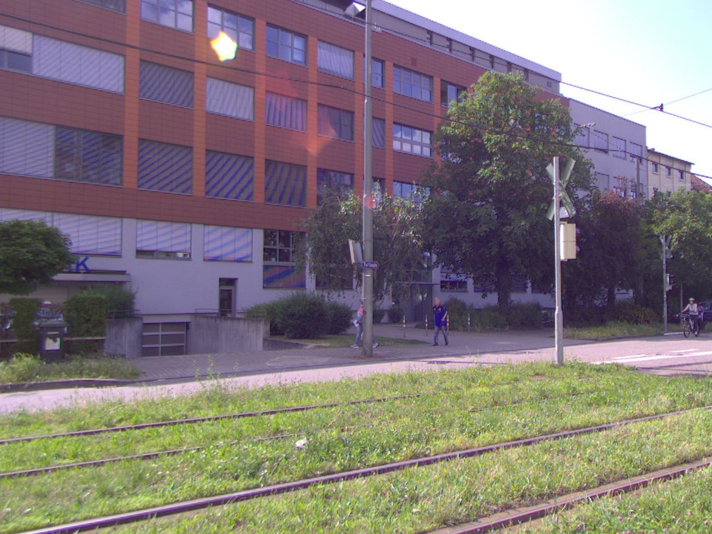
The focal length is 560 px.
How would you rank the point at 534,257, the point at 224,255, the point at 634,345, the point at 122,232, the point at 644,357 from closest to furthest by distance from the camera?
1. the point at 644,357
2. the point at 634,345
3. the point at 534,257
4. the point at 122,232
5. the point at 224,255

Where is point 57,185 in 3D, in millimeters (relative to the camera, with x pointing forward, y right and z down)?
(30144, -14701, -3897)

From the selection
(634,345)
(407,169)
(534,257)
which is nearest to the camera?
(634,345)

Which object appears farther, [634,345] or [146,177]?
[146,177]

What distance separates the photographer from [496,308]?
2977 centimetres

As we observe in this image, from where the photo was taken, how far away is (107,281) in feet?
89.0

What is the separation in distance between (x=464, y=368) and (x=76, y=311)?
1115 centimetres

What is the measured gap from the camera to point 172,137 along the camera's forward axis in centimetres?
3316

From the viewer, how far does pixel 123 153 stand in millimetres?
31760

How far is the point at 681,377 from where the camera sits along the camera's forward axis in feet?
27.7

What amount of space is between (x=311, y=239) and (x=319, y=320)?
4.48m

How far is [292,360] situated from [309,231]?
18.6 feet

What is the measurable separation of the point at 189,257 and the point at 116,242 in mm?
3749

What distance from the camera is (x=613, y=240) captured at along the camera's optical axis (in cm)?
3163

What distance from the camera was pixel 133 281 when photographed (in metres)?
31.8

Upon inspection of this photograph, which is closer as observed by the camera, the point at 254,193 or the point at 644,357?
the point at 644,357

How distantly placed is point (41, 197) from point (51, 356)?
1731cm

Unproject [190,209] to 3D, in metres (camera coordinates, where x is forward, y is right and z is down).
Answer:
(33.47, -9.28, -3.15)

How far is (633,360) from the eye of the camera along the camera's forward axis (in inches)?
469

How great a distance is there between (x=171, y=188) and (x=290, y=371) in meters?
23.2

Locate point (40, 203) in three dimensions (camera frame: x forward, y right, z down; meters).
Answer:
(29.75, -15.28, -2.98)

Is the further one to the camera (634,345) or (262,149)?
(262,149)

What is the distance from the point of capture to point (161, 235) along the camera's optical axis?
32.8 meters
